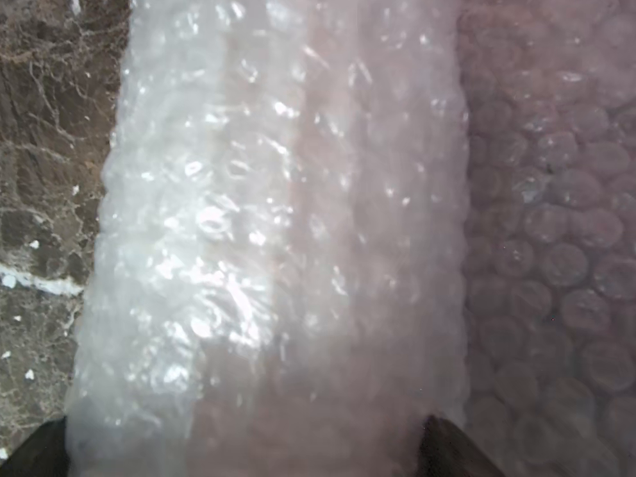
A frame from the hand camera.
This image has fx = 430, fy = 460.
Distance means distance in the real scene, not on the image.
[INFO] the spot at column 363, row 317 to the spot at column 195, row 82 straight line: 5 cm
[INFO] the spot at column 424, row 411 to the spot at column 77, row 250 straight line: 15 cm
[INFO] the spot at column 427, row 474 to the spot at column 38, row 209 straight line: 18 cm
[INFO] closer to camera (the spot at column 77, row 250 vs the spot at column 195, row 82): The spot at column 195, row 82
